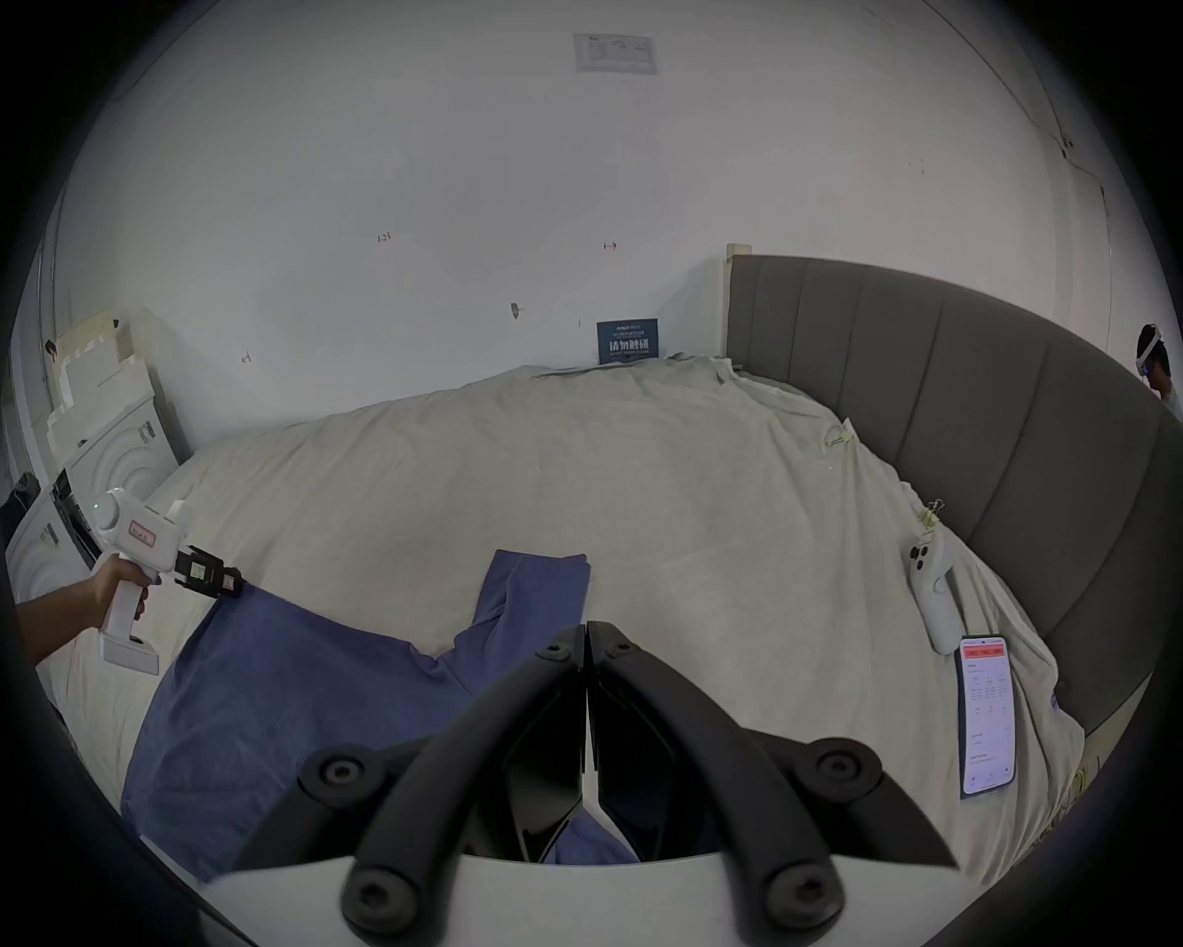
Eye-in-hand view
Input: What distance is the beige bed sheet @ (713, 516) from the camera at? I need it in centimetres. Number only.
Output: 37.3
